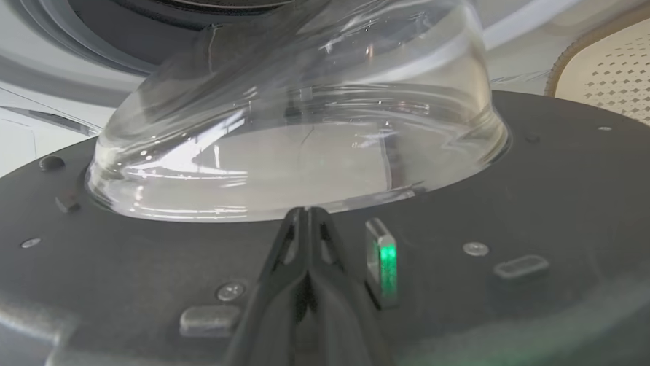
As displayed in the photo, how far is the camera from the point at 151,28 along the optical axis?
0.299 metres

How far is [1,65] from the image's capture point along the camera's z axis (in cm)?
24.7

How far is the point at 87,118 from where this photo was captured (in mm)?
343

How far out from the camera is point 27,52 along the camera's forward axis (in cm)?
24.4

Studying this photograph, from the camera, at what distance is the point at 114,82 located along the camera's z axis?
1.012ft

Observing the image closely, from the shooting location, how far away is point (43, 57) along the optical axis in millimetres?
253

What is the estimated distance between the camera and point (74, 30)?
0.766 feet

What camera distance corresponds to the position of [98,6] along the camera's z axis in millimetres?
245
